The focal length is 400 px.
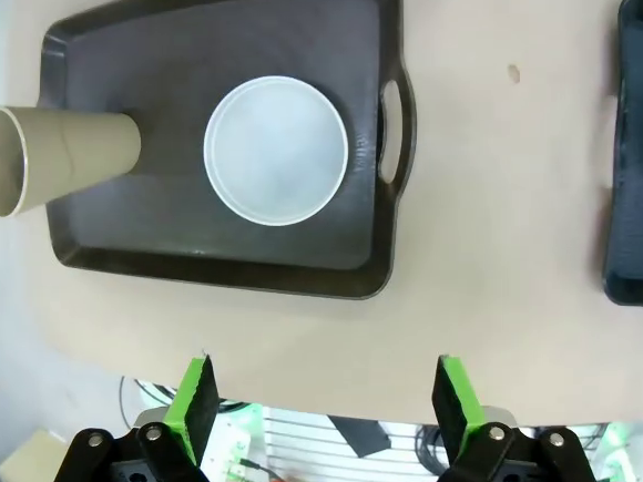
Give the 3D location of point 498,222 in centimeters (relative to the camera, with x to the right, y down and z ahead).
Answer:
(15.6, -1.7, 33.2)

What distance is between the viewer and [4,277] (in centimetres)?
169.2

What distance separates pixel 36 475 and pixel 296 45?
2.445 meters

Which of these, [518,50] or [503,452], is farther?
[518,50]

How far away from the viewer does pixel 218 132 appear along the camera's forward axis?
0.309 m

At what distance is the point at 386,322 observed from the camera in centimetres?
37.9

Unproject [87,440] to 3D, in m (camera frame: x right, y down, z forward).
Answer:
(-0.063, 0.053, 0.086)

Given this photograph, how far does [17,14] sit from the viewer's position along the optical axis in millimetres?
370

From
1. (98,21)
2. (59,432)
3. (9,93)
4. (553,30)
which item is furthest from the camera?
(59,432)

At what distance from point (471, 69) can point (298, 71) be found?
14.8 centimetres

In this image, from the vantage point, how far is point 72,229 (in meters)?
0.424

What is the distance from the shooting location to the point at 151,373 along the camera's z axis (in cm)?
46.5

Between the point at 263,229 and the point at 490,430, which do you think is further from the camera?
the point at 263,229

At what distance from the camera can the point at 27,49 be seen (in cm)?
37.9

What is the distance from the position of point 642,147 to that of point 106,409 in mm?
2246

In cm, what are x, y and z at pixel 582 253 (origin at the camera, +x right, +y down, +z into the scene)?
(24.3, 1.0, 32.0)

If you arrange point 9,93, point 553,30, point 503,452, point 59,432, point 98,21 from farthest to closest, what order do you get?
point 59,432
point 9,93
point 98,21
point 553,30
point 503,452

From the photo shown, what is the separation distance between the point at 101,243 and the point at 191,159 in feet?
0.529

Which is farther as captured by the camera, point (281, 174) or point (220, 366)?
point (220, 366)

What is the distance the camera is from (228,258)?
392 mm

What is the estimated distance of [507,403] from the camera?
1.235ft

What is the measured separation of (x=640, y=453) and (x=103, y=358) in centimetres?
85.6

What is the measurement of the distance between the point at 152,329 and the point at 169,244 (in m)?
0.118
